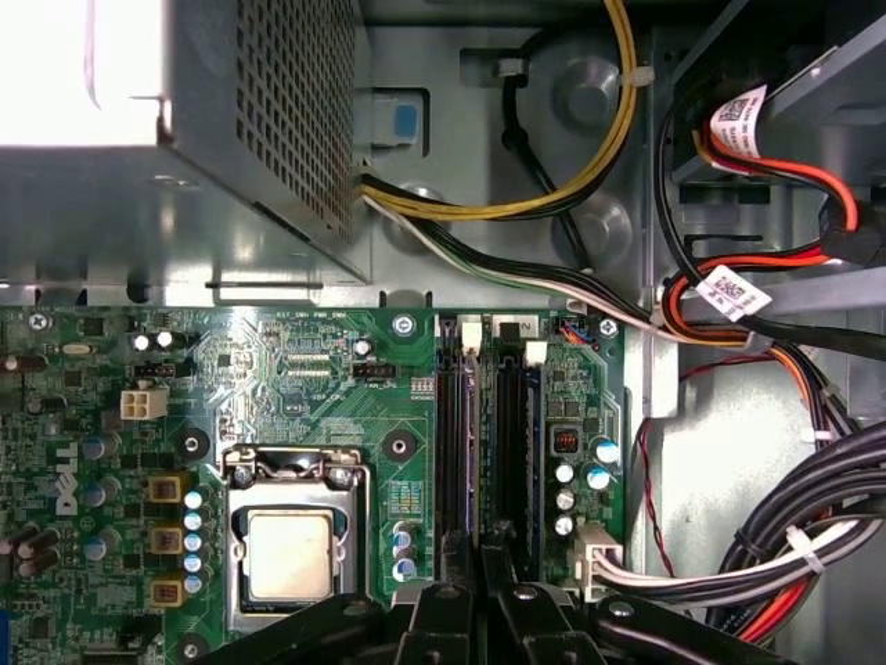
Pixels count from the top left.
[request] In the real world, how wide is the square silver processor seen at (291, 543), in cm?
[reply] 3.1 cm
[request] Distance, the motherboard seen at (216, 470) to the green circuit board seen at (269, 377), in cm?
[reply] 3.8 cm
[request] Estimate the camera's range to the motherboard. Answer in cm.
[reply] 19.6 cm
